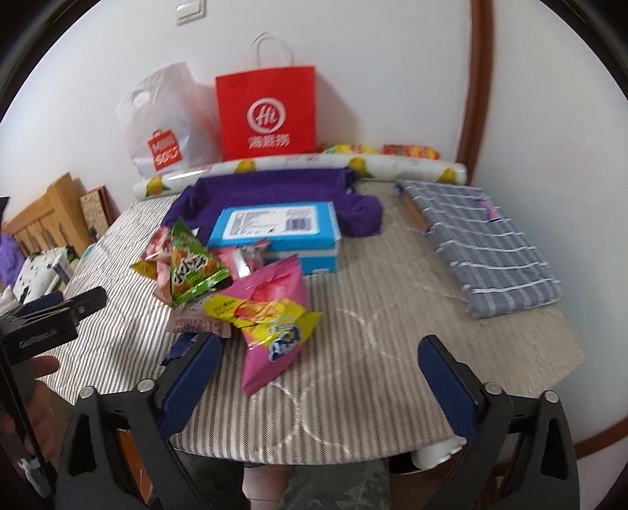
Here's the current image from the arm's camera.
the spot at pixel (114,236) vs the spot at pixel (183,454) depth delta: 24.5 centimeters
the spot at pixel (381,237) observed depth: 37.0 centimeters
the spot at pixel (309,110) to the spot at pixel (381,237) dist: 34.1 centimeters
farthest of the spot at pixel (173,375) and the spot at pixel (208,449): the spot at pixel (208,449)
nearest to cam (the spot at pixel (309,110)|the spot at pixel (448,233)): the spot at pixel (448,233)
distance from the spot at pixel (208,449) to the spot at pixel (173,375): 15.4 centimeters
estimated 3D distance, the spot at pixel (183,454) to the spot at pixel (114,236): 47.7 centimeters
